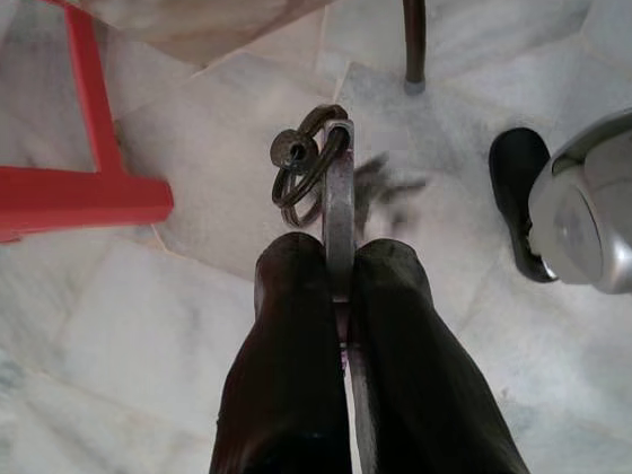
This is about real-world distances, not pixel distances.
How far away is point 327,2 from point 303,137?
334 millimetres

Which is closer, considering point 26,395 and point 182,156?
point 182,156

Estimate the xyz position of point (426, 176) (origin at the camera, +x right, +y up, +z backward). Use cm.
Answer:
(14.8, 8.2, -62.2)

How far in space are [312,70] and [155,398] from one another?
22.95 inches

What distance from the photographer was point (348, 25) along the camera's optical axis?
2.020ft

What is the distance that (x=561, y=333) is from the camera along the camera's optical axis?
0.614 meters

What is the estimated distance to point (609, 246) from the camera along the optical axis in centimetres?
26.0

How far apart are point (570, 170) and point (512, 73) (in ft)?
1.122

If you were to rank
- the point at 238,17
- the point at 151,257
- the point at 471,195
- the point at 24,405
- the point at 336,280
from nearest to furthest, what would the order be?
the point at 336,280 < the point at 238,17 < the point at 471,195 < the point at 151,257 < the point at 24,405

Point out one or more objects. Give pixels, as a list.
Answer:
- metal key ring (308, 161)

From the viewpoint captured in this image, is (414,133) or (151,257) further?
(151,257)

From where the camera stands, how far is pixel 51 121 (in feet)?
2.449

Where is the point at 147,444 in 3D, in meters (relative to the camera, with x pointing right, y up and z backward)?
(-0.292, -0.358, -0.778)

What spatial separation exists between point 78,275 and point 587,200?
0.745 metres

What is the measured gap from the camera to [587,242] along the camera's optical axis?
28.0 cm

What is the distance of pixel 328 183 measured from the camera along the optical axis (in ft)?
0.282

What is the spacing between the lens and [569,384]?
2.040 ft

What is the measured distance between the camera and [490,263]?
620mm
